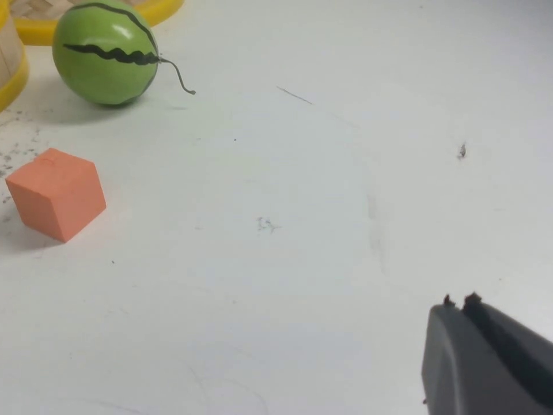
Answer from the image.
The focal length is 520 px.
Of the green striped watermelon ball @ (104,55) and the small orange cube @ (57,193), the one farther from the camera is the green striped watermelon ball.
The spot at (147,231) has a depth from the camera of 31 cm.
The picture puts the spot at (544,208) at a depth of 32 cm.
For the spot at (284,137) versus the spot at (116,261), closer to the camera is the spot at (116,261).
In the real scene, the green striped watermelon ball @ (104,55) and the spot at (544,208) are separated by 30 cm, point to point.
The straight-line distance between the spot at (284,137) and the small orange cube @ (57,193) is 17 cm.
